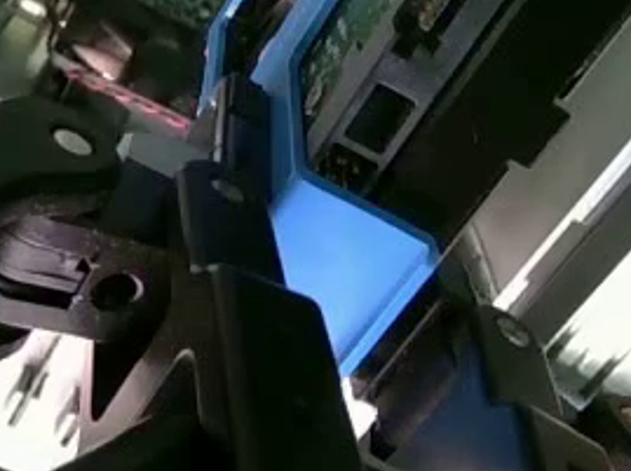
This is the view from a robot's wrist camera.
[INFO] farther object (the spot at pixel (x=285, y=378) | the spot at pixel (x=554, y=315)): The spot at pixel (x=554, y=315)
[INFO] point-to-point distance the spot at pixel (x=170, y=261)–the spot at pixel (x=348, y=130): 40 mm
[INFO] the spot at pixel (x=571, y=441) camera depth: 105 mm
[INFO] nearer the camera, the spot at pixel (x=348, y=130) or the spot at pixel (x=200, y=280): The spot at pixel (x=200, y=280)
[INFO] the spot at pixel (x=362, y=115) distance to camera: 134 mm
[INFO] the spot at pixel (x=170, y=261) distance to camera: 108 mm
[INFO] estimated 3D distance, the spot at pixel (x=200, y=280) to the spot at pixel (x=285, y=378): 17 mm
